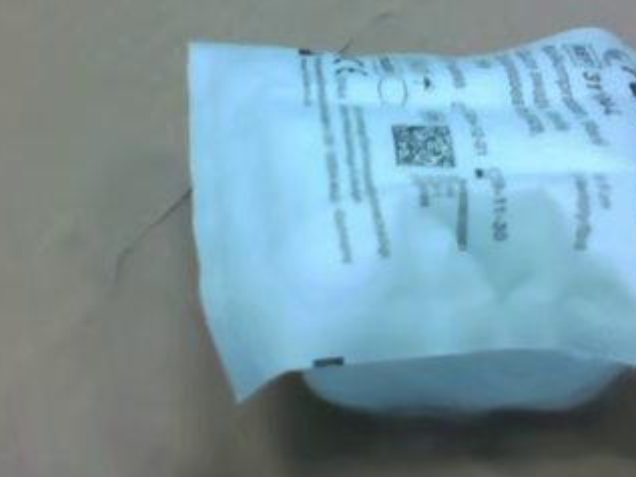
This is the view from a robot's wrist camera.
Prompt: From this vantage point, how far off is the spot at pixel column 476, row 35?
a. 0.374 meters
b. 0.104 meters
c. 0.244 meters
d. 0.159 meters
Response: c

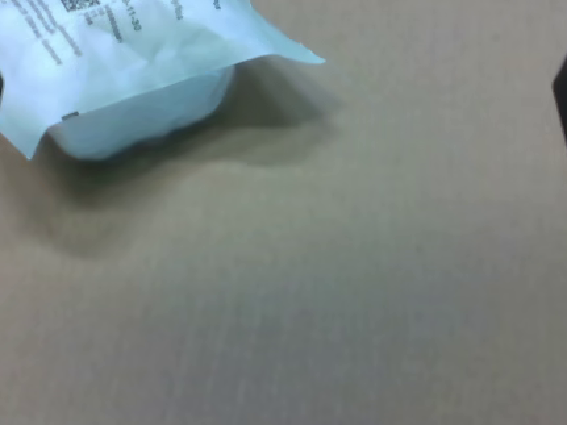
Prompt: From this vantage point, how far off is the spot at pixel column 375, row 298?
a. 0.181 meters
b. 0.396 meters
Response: a

